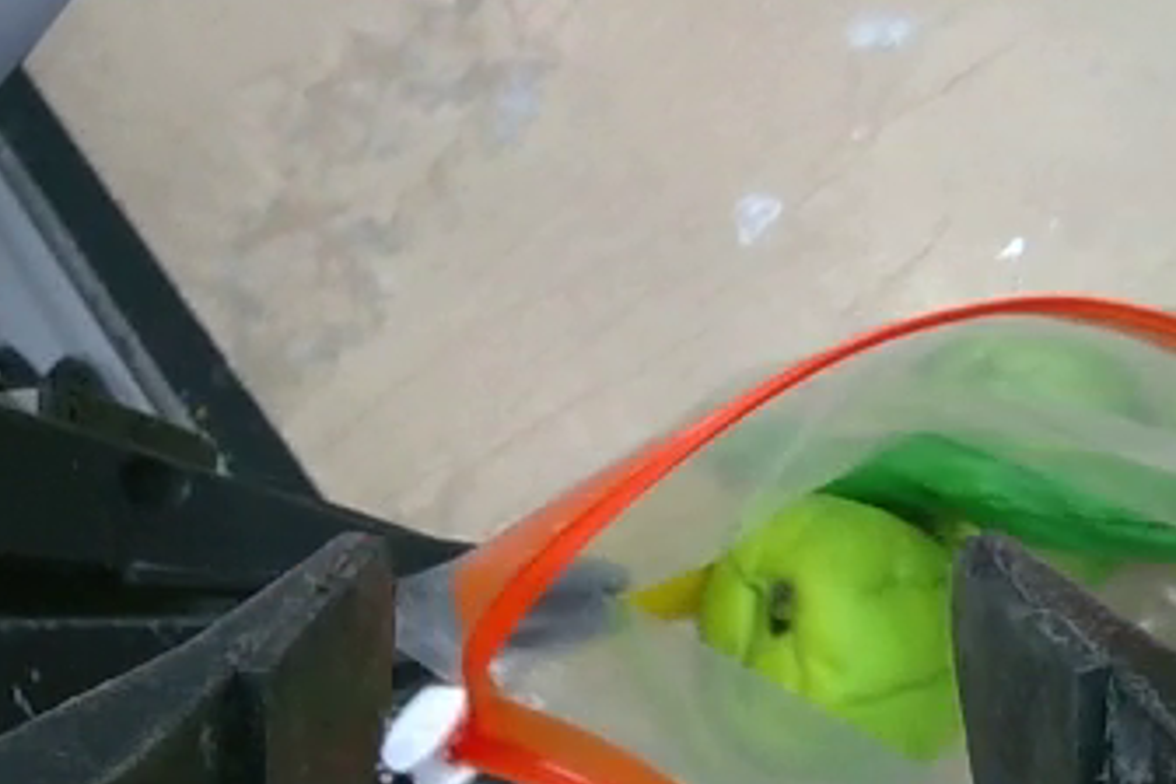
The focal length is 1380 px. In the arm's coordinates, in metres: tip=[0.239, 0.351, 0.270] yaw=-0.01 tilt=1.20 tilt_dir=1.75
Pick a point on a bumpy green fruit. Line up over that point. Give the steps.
Bumpy green fruit: pixel (834, 603)
Where the gripper would land: (1087, 696)
Offset right in the image ≈ -0.045 m
Offset up in the image ≈ 0.020 m
Image right, in the arm's axes = (cos(yaw), sin(yaw)) = (cos(-0.01), sin(-0.01)) = (1.000, -0.010)
Image up, in the arm's axes = (-sin(yaw), cos(yaw)) = (0.010, 1.000)
Move = offset right · image right + offset up · image up = -0.045 · (1.000, -0.010) + 0.020 · (0.010, 1.000) = (-0.045, 0.020) m
Target = tip + move = (0.239, 0.351) + (-0.045, 0.020) = (0.194, 0.371) m
Distance to move = √((-0.045)² + 0.020²) = 0.049 m
Lined up already (within 0.02 m)? 0.049 ≥ 0.02, so no
